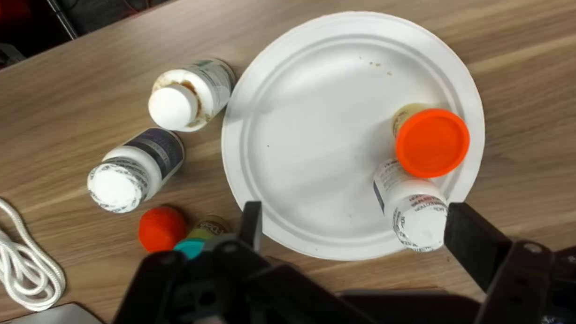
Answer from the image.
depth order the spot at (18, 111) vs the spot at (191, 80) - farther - the spot at (18, 111)
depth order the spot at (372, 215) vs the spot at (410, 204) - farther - the spot at (372, 215)
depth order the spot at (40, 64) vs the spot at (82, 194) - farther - the spot at (82, 194)
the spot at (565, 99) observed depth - 28.2 cm
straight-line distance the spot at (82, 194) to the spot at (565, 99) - 44.8 cm
